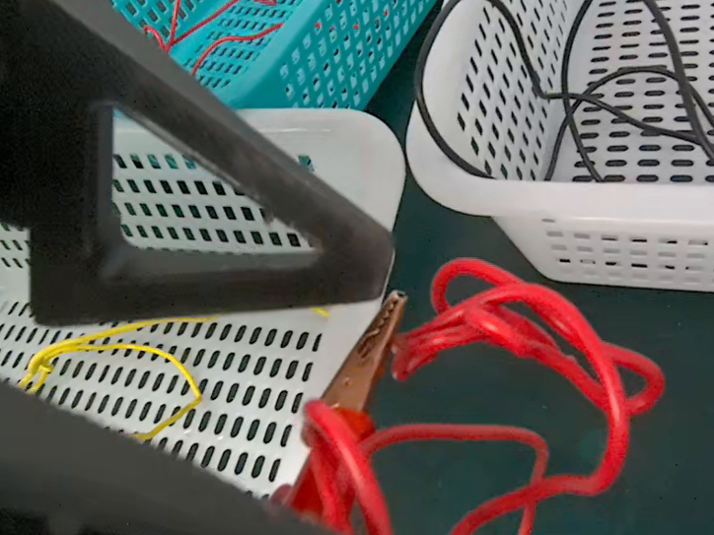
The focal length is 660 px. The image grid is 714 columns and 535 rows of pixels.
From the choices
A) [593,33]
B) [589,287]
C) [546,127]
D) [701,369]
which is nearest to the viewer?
[701,369]

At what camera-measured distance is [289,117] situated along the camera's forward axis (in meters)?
0.28

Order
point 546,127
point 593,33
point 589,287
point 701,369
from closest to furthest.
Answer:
point 701,369
point 589,287
point 546,127
point 593,33

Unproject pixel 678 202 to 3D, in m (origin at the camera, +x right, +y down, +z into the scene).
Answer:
(0.100, -0.019, 0.201)

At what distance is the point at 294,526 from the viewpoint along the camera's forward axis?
73mm

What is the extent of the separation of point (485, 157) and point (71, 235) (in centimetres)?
19.7

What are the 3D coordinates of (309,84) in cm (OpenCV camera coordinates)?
(-2.2, -8.6, 33.3)

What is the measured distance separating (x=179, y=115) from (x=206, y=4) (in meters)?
0.47

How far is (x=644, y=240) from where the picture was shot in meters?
0.25

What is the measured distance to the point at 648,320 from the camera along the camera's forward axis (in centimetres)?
29.4

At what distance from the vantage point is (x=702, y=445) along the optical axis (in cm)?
25.7

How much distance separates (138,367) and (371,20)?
0.22 meters

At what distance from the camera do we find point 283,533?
0.07 m

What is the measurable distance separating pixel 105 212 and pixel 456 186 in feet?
0.43

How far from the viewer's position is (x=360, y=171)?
26.5 centimetres

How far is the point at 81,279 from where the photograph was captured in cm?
13.6

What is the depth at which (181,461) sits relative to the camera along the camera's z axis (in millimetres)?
69

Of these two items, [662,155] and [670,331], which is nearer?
[670,331]

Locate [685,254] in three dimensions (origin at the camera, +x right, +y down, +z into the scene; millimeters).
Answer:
(127, -5, 249)

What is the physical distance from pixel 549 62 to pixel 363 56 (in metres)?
0.10

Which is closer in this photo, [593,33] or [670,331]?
[670,331]

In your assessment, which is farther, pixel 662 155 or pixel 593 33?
pixel 593 33

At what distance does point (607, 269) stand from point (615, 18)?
7.44 inches
